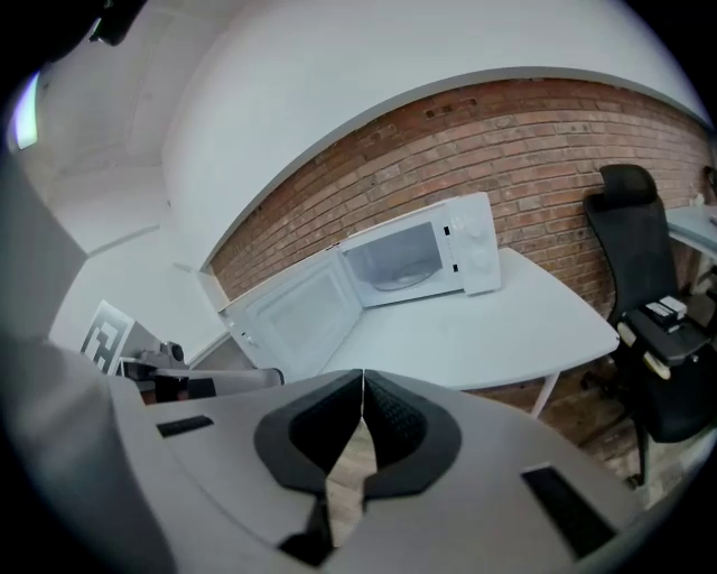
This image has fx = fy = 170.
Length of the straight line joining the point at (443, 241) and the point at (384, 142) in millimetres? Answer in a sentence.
The actual distance between the point at (443, 241) and the point at (384, 142) is close to 538 mm.

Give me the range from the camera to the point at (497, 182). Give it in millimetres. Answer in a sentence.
The depth at the point at (497, 182) is 498 mm.

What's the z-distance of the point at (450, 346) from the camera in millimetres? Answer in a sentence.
In this image, the depth of the point at (450, 346) is roughly 309 mm.

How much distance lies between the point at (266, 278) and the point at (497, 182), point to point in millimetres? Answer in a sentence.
In the real scene, the point at (266, 278) and the point at (497, 182) are separated by 1565 mm, point to point.

